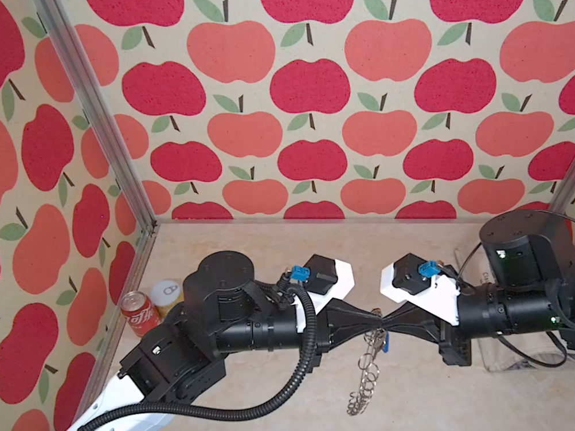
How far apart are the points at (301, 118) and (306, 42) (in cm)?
18.2
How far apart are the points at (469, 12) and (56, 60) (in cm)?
87.1
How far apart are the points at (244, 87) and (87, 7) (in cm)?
33.8
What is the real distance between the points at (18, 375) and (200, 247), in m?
0.535
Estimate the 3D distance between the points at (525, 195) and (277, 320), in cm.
100.0
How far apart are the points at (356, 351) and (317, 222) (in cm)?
78.7
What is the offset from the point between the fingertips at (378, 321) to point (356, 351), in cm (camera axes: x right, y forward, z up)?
-2.7, 0.0, -3.7
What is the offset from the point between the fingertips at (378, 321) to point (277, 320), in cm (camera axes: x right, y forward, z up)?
-12.0, -4.7, 0.8
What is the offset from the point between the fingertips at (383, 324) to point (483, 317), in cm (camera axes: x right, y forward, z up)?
9.0, -9.7, 2.2
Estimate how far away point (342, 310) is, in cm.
49.9
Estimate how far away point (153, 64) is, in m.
0.934
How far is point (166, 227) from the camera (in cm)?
124.3
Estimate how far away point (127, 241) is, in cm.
119.8
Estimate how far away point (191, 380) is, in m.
0.422
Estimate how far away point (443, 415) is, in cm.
87.9
